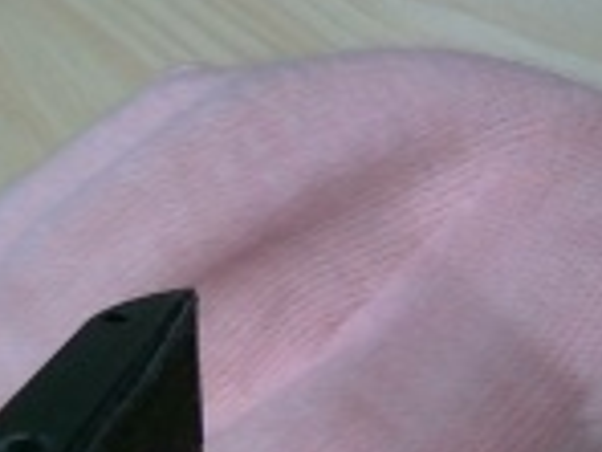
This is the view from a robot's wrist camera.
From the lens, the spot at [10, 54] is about 25.7 cm away.
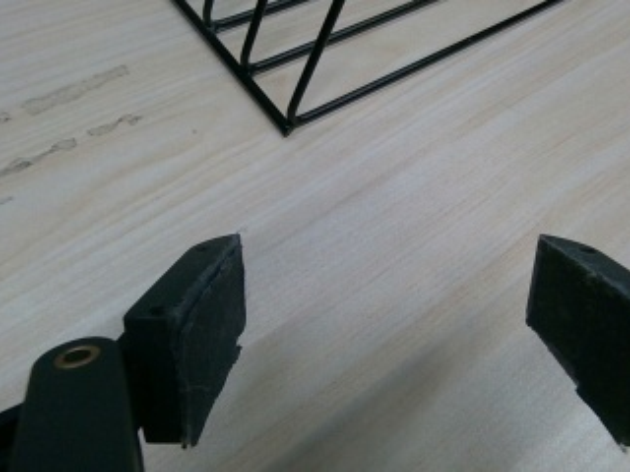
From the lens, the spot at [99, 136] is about 16.4 cm away.
